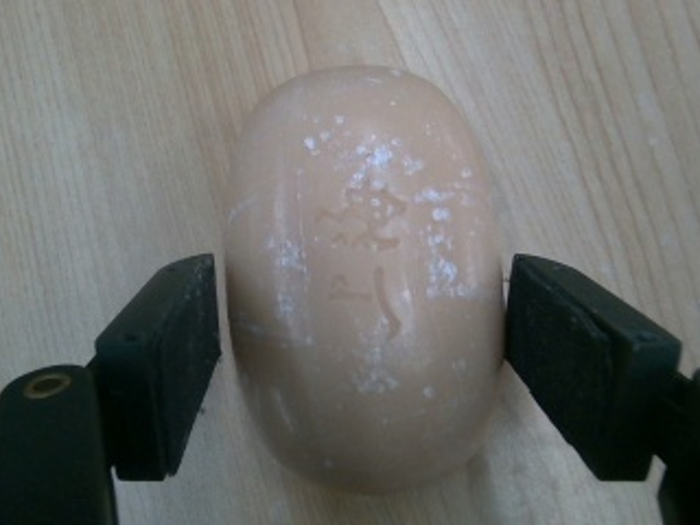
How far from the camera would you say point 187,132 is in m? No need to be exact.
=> 0.12 metres.
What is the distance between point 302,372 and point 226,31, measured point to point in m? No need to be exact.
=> 0.09 metres.
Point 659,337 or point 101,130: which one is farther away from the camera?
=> Point 101,130.
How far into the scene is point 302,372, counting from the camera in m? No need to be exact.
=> 0.09 metres.
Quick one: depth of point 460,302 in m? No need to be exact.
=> 0.09 metres.
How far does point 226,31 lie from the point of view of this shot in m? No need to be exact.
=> 0.12 metres.
